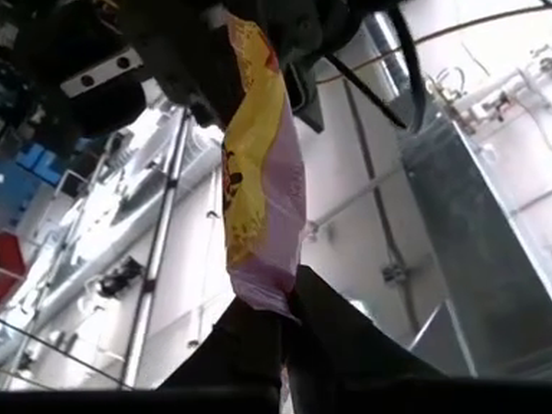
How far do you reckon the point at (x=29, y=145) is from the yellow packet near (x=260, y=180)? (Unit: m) Close to 4.82 metres.
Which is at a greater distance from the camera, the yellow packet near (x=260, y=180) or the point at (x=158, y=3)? It's the point at (x=158, y=3).
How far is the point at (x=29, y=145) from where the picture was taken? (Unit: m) 4.24 metres, roughly.
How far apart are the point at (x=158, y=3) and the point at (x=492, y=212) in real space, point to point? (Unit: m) About 2.46 metres apart.
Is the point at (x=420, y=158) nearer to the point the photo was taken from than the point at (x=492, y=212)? no
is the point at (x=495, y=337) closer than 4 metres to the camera yes
